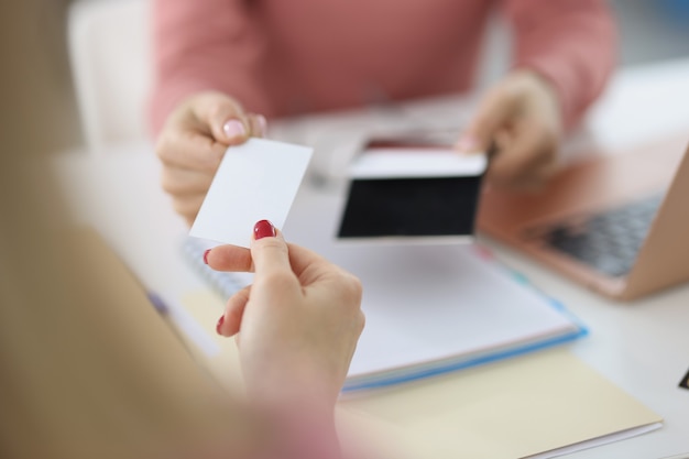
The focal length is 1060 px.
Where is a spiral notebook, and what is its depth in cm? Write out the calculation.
Location: (422, 304)
Opposite edges: (187, 241), (583, 334)
Apparent size = sqrt((583 - 187)**2 + (334 - 241)**2) = 407 px
Actual size ~ 30.0 cm
Distance from the camera = focal length * actual size / apparent size = 1060 * 30.0 / 407 = 78.1 cm
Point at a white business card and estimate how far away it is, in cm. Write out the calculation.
Location: (251, 189)
Opposite edges: (195, 237), (301, 145)
Apparent size = sqrt((301 - 195)**2 + (237 - 145)**2) = 140 px
Actual size ~ 8.7 cm
Distance from the camera = focal length * actual size / apparent size = 1060 * 8.7 / 140 = 65.9 cm
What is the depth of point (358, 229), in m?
0.814
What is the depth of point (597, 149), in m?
1.085
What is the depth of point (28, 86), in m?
0.445
